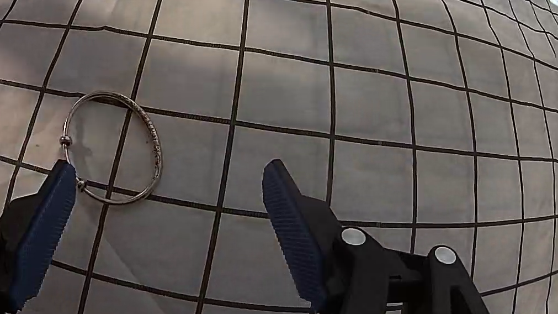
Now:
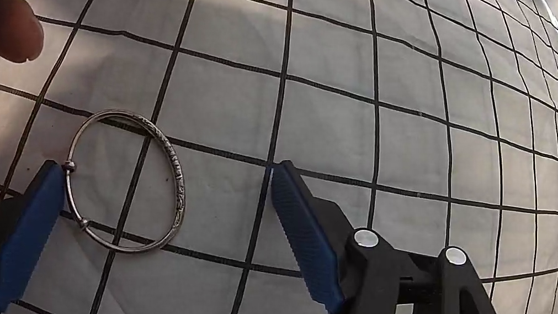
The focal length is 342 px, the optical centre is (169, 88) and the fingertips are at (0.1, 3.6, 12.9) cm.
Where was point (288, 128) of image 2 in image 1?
[249, 92]
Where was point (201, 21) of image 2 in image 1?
[170, 11]
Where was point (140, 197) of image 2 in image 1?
[125, 157]
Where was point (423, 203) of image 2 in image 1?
[385, 150]
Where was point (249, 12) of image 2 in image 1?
out of view
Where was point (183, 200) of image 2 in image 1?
[160, 157]
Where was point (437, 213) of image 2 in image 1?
[401, 159]
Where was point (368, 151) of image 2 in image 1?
[325, 105]
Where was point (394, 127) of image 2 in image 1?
[352, 85]
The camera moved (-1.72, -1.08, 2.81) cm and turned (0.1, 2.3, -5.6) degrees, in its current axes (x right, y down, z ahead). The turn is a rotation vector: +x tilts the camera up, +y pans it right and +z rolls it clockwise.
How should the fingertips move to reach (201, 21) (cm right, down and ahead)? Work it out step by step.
In image 1: (170, 11)
Lens distortion: small
Without the rotation = (170, 11) rotated by (-0.1, -2.3, 5.6) degrees = (164, 11)
Disparity in x = 164 - 201 = -37 px
Pixels from centre = 164 - 169 = -5 px
Depth = (focal length × move right - pixels from centre × move ahead) / disparity = (342 × (-1.72) - (-5) × 2.81) / (-37) = (-588.24 - (-14.05)) / (-37) = -574.19 / (-37) = 15.5 cm
Right of the camera = (x - centre x) × depth / focal length = (201 - 169) × 15.5 / 342 = 1.5 cm
Down from the camera = (y - centre y) × depth / focal length = (21 - 88) × 15.5 / 342 = -3.0 cm
From the fingertips = (right, down, depth) - fingertips = (1.5, -3.0, 15.5) - (0.1, 3.6, 12.9) = (1.4, -6.6, 2.6) cm
Would the fingertips close on that exact spot? no
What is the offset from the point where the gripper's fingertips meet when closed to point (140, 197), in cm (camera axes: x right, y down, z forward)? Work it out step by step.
In image 1: (125, 157)
Lens distortion: small
Without the rotation = (125, 157) rotated by (-0.1, -2.3, 5.6) degrees = (104, 153)
Disparity in y = 153 - 197 = -44 px
Pixels from centre = 153 - 88 = 65 px
Depth = (focal length × move down - pixels from centre × move ahead) / disparity = (342 × (-1.08) - 65 × 2.81) / (-44) = (-369.36 - 182.65) / (-44) = -552.01 / (-44) = 12.5 cm
Right of the camera ≈ -1.1 cm
Down from the camera ≈ 4.2 cm
From the fingertips = (right, down, depth) - fingertips = (-1.1, 4.2, 12.5) - (0.1, 3.6, 12.9) = (-1.2, 0.6, -0.4) cm
Would the fingertips close on that exact spot? yes
